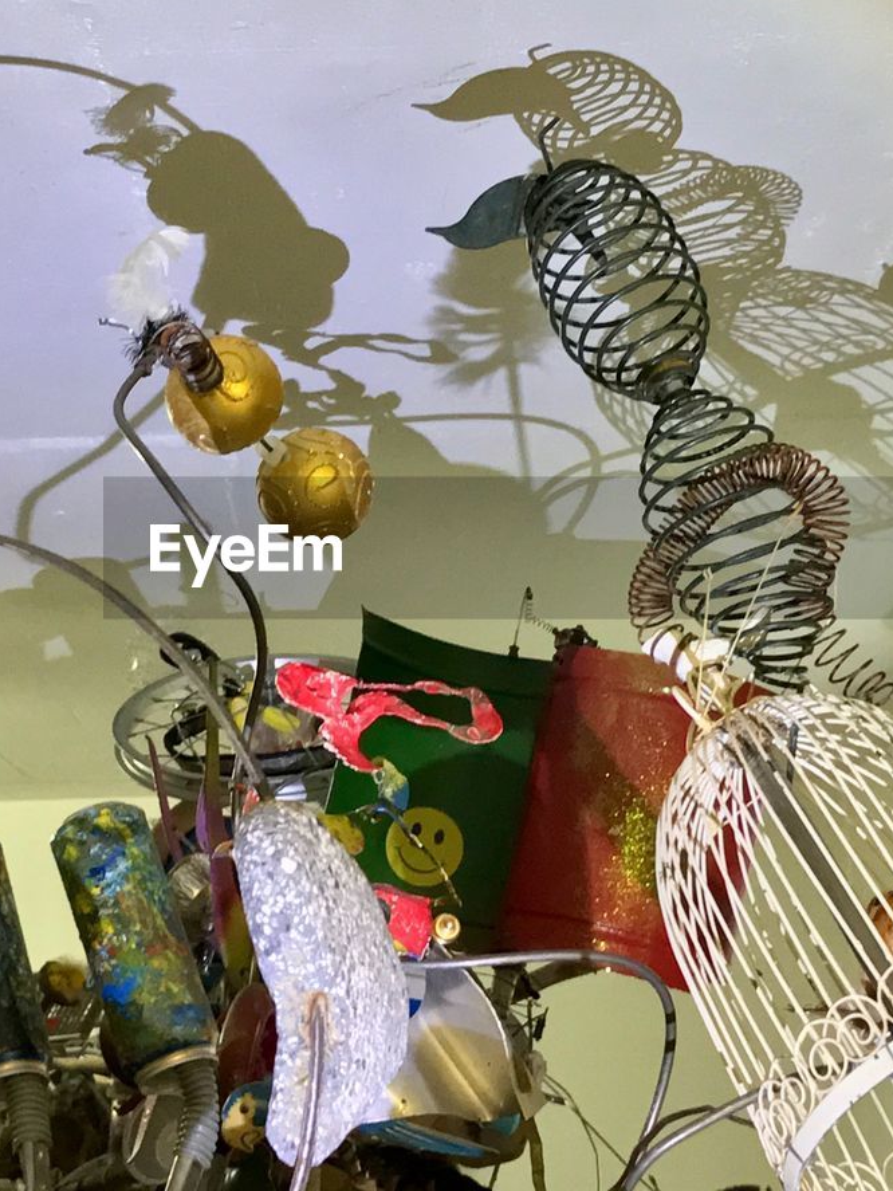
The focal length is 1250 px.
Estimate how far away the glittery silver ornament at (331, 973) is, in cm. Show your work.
Edge pixels: (257, 804), (300, 1190)
Physical size ≈ 19.0 cm
Size in the image = √((300 − 257)² + (1190 − 804)²) = 388 px
Distance = focal length × physical size / size in the image = 1250 × 19.0 / 388 = 61.2 cm
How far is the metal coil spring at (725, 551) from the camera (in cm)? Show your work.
Edge pixels: (816, 457), (733, 661)
Physical size ≈ 15.6 cm
Size in the image = √((816 − 733)² + (661 − 457)²) = 220 px
Distance = focal length × physical size / size in the image = 1250 × 15.6 / 220 = 88.6 cm
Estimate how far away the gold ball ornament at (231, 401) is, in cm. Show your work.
Edge pixels: (224, 333), (224, 455)
Physical size ≈ 8.1 cm
Size in the image = 455 − 333 = 122 px
Distance = focal length × physical size / size in the image = 1250 × 8.1 / 122 = 83.0 cm
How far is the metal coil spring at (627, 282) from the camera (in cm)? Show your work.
Edge pixels: (559, 165), (674, 396)
Physical size ≈ 18.2 cm
Size in the image = √((674 − 559)² + (396 − 165)²) = 258 px
Distance = focal length × physical size / size in the image = 1250 × 18.2 / 258 = 88.2 cm
